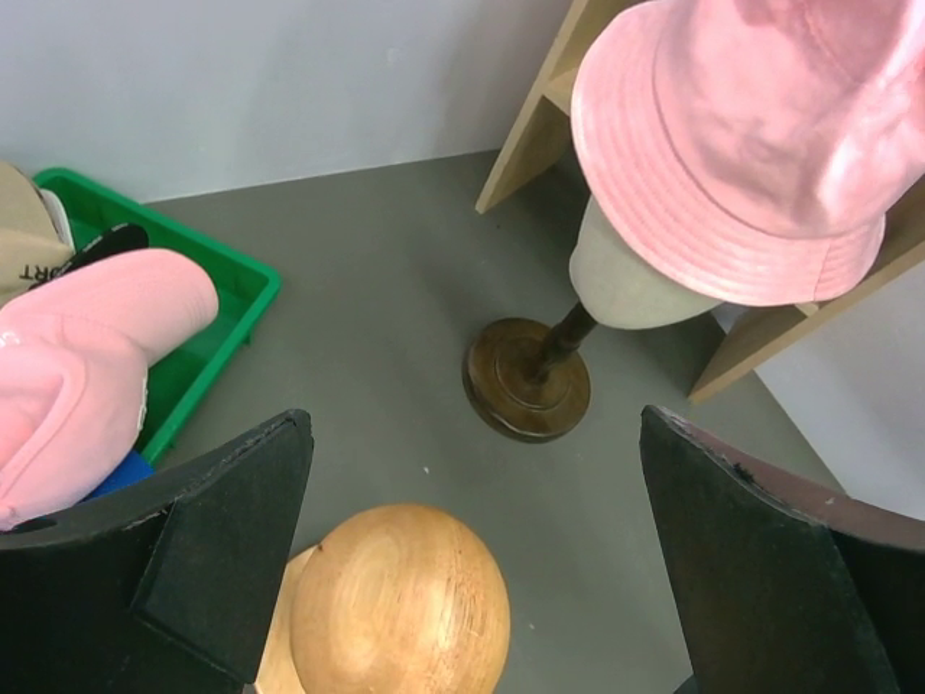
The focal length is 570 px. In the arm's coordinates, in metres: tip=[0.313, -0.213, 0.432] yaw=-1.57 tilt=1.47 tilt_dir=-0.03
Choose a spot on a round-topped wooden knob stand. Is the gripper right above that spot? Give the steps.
Round-topped wooden knob stand: pixel (398, 600)
Going straight down, the gripper lands at: (363, 570)
Gap right in the image ≈ 0.018 m
Gap up in the image ≈ -0.014 m
Image right, in the arm's axes = (cos(yaw), sin(yaw)) = (cos(-1.57), sin(-1.57)) = (0.001, -1.000)
Image up, in the arm's axes = (-sin(yaw), cos(yaw)) = (1.000, 0.001)
Move = gap right × image right + gap up × image up = 0.018 × (0.001, -1.000) + (-0.014) × (1.000, 0.001) = (-0.014, -0.018) m
Goal = tip + move = (0.313, -0.213) + (-0.014, -0.018) = (0.299, -0.231) m
Distance to move = √((-0.014)² + (-0.018)²) = 0.023 m
Lined up (within 0.02 m)? 0.023 ≥ 0.02, so no
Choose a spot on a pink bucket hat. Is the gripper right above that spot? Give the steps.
Pink bucket hat: pixel (750, 145)
Going straight down, the gripper lands at: (363, 570)
Gap right in the image ≈ 0.151 m
Gap up in the image ≈ 0.184 m
Image right, in the arm's axes = (cos(yaw), sin(yaw)) = (cos(-1.57), sin(-1.57)) = (0.001, -1.000)
Image up, in the arm's axes = (-sin(yaw), cos(yaw)) = (1.000, 0.001)
Move = gap right × image right + gap up × image up = 0.151 × (0.001, -1.000) + 0.184 × (1.000, 0.001) = (0.184, -0.151) m
Goal = tip + move = (0.313, -0.213) + (0.184, -0.151) = (0.497, -0.364) m
Distance to move = √(0.184² + (-0.151)²) = 0.238 m
Lined up (within 0.02 m)? 0.238 ≥ 0.02, so no
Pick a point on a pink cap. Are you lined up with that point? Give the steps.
Pink cap: pixel (80, 363)
Going straight down, the gripper lands at: (363, 570)
Gap right in the image ≈ -0.189 m
Gap up in the image ≈ 0.124 m
Image right, in the arm's axes = (cos(yaw), sin(yaw)) = (cos(-1.57), sin(-1.57)) = (0.001, -1.000)
Image up, in the arm's axes = (-sin(yaw), cos(yaw)) = (1.000, 0.001)
Move = gap right × image right + gap up × image up = -0.189 × (0.001, -1.000) + 0.124 × (1.000, 0.001) = (0.124, 0.189) m
Goal = tip + move = (0.313, -0.213) + (0.124, 0.189) = (0.437, -0.024) m
Distance to move = √(0.124² + 0.189²) = 0.226 m
Lined up (within 0.02 m)? 0.226 ≥ 0.02, so no
